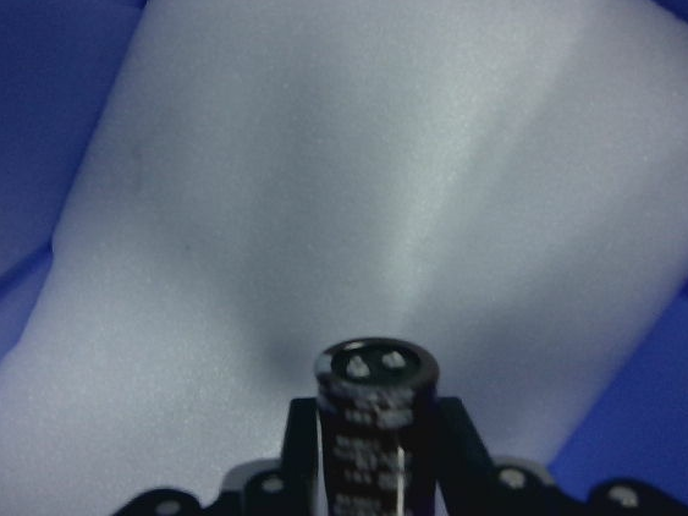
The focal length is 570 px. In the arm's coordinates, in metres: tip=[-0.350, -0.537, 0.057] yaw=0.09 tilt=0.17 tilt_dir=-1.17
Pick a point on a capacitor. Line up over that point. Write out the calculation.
Capacitor: at (376, 382)
Spot straight below the gripper: (375, 431)
Error right in the picture ~ -0.002 m
Error up in the picture ~ 0.026 m
Picture right, in the arm's axes = (cos(yaw), sin(yaw)) = (cos(0.09), sin(0.09)) = (0.996, 0.090)
Picture up, in the arm's axes = (-sin(yaw), cos(yaw)) = (-0.090, 0.996)
Move = error right * picture right + error up * picture up = -0.002 * (0.996, 0.090) + 0.026 * (-0.090, 0.996) = (-0.004, 0.026) m
Target = tip + move = (-0.350, -0.537) + (-0.004, 0.026) = (-0.354, -0.511) m
Distance to move = sqrt((-0.004)**2 + 0.026**2) = 0.026 m
Lined up before the move (within 0.02 m)? 0.026 >= 0.02, so no
